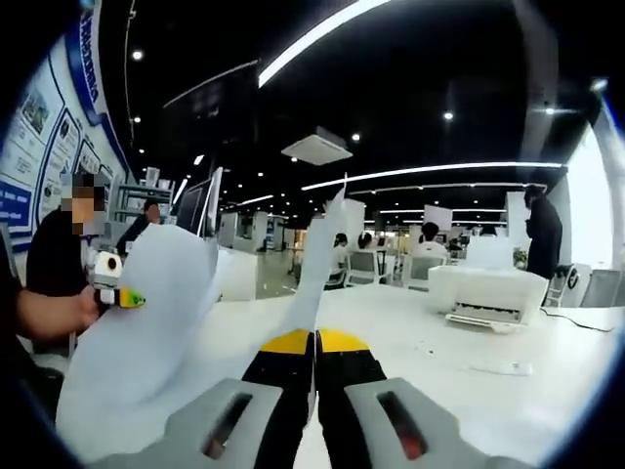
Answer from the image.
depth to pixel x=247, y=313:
49.4 cm
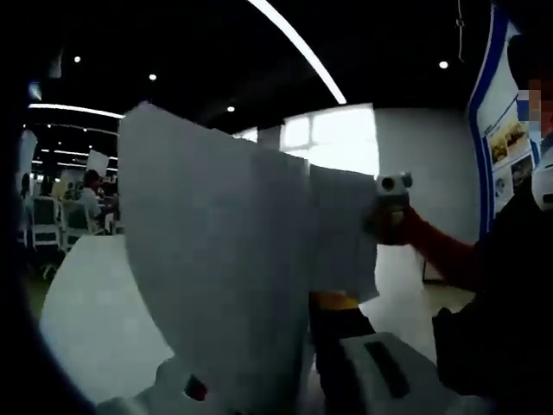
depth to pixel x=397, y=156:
209.4 cm
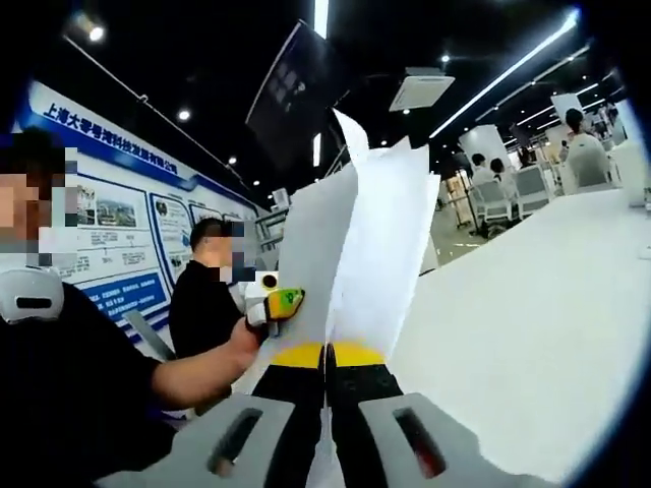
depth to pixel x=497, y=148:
392.5 cm
